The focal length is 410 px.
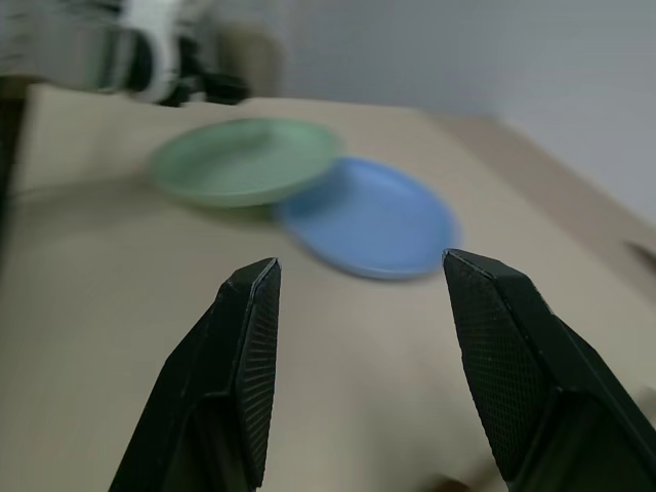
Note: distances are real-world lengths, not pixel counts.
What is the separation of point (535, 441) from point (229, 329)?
0.168 feet

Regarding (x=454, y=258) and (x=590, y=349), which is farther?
(x=454, y=258)

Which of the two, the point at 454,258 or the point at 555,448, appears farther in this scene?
the point at 454,258

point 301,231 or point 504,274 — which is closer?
point 504,274

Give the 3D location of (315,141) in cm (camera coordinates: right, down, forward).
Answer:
(-0.8, -11.5, 45.0)

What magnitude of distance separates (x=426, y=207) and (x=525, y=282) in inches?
14.87

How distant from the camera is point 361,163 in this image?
480mm

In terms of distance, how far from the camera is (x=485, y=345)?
0.251ft

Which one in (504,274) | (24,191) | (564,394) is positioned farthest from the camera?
(24,191)

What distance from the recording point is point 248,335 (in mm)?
67

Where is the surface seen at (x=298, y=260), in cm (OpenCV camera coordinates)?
(-2.0, 1.3, 34.6)

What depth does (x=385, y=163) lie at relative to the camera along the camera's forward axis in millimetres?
533

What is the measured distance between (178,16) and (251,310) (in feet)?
1.060

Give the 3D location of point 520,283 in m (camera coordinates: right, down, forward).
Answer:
(0.036, 0.007, 0.074)

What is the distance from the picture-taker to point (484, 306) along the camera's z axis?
0.253ft

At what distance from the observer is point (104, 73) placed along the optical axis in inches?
11.47

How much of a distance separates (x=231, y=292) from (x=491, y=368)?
0.050 m

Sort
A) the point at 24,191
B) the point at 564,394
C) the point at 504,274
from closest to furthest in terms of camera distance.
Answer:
1. the point at 564,394
2. the point at 504,274
3. the point at 24,191

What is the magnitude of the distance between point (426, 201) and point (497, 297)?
386 millimetres

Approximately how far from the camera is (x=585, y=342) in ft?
0.208

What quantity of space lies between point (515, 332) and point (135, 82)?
335 mm

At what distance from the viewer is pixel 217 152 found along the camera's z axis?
44.8 cm

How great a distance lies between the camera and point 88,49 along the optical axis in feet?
0.904
